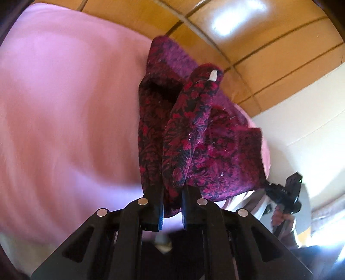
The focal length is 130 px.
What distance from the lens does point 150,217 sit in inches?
2.57

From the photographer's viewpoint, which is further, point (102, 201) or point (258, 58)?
point (258, 58)

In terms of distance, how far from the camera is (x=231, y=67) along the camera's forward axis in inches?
23.42

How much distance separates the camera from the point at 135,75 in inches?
8.32

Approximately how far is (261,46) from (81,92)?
809 mm

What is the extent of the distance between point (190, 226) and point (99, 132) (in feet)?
0.412

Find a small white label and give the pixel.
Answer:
(213,75)

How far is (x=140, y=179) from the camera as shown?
0.142 m

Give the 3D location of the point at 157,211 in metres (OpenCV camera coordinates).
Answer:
(-0.009, 0.040, 0.070)

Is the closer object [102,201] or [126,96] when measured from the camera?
[102,201]

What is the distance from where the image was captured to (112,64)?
179 millimetres

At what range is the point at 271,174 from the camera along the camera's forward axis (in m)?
0.958

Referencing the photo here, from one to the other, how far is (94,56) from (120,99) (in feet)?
0.342

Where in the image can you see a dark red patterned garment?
(194,137)

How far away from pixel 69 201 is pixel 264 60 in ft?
3.087

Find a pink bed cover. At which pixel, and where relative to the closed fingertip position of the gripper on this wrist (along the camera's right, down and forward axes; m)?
(64, 107), offset (-0.117, -0.073, -0.025)

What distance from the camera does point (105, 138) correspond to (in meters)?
0.132

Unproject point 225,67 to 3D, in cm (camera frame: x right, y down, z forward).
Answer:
(29.0, -41.2, 59.3)

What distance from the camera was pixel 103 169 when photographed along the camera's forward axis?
11.8 cm

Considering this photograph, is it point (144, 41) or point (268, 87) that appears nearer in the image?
point (144, 41)
